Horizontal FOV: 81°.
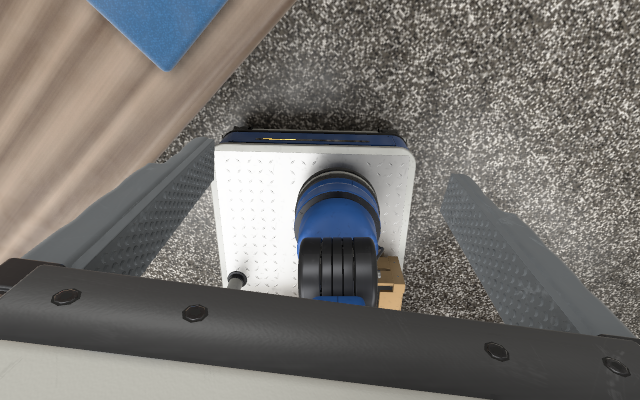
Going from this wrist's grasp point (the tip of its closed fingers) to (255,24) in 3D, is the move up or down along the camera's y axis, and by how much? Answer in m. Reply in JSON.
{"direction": "up", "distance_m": 0.170}

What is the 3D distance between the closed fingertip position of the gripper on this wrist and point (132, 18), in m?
0.309

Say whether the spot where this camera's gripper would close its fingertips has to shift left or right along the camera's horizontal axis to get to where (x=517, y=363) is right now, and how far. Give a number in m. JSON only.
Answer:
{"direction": "right", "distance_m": 0.031}

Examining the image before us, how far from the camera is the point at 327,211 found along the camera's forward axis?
0.779m

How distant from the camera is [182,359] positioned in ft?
0.201

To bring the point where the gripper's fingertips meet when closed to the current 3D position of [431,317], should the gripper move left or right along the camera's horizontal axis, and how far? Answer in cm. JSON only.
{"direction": "right", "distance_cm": 1.7}

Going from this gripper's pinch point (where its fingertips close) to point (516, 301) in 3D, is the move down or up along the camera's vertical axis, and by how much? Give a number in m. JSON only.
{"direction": "down", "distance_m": 0.048}

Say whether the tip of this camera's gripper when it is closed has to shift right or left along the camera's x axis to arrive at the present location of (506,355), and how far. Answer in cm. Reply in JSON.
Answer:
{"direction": "right", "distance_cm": 3.0}

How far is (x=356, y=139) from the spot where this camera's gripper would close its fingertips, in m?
0.812

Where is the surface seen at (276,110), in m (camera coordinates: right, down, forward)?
(-0.137, -0.281, 1.176)

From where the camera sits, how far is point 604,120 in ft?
3.773

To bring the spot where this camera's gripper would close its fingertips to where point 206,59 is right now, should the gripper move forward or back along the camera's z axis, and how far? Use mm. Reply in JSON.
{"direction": "forward", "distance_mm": 199}

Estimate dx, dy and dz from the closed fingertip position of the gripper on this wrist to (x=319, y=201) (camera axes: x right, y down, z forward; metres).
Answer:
(-0.007, 0.017, 0.616)

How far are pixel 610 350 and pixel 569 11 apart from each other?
126.5 centimetres

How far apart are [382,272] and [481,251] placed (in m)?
0.866

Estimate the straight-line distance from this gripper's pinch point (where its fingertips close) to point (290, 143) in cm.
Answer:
77.4

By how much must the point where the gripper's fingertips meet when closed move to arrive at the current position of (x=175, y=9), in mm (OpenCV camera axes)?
(-150, -176, 165)

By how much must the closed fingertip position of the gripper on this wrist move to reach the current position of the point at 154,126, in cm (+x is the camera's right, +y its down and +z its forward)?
(-20.1, -7.3, 23.3)

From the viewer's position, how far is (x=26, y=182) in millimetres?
478

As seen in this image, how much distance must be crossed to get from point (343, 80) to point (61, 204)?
84.3 cm
